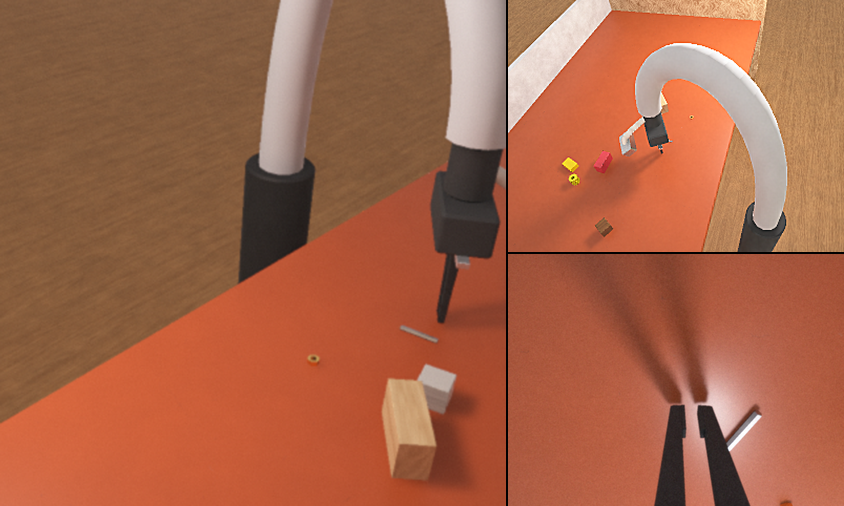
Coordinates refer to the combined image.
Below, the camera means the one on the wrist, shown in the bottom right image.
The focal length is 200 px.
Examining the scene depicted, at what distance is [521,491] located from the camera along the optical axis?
148 mm

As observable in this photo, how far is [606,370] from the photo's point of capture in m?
0.093

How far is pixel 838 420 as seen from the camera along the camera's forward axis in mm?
117

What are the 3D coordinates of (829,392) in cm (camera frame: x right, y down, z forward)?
(8.0, 0.6, 10.5)

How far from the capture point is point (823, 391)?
0.104 metres

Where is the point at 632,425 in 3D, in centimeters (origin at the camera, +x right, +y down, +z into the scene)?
(-2.5, 2.6, 11.4)

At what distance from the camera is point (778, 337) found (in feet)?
0.284

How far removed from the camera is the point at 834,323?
84 millimetres

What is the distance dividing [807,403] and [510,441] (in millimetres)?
172

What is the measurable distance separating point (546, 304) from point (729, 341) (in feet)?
0.242

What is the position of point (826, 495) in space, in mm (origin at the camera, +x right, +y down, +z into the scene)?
(127, 97, 168)

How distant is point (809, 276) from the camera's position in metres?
0.073

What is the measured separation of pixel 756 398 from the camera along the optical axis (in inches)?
4.15

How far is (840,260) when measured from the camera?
2.79 inches
